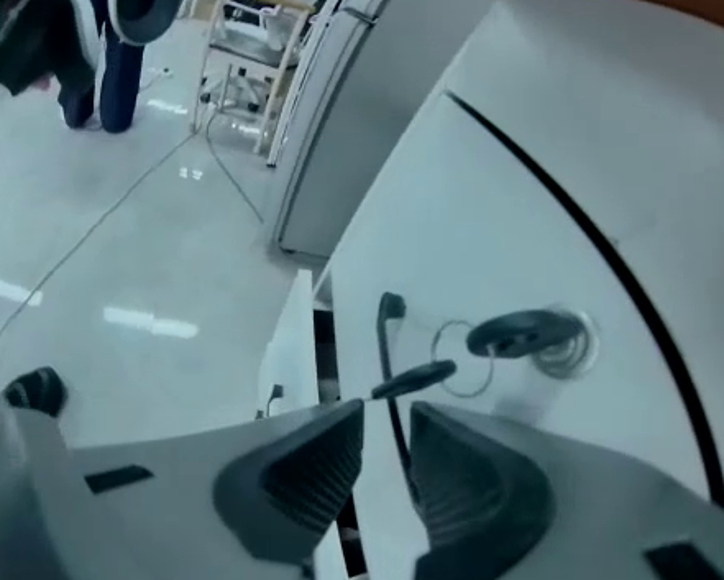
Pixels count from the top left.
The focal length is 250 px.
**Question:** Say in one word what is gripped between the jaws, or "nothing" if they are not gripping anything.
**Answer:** Nothing

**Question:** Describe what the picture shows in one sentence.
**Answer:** An open gripper is close to a white cabinet front with a dark handle and a key in its lock, with a shiny pale floor, a chair and a person's legs in the background.

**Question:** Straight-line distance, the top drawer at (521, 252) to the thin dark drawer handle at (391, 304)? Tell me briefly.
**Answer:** About 76 millimeters apart.

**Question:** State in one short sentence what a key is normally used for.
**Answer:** A key is used to lock and unlock things.

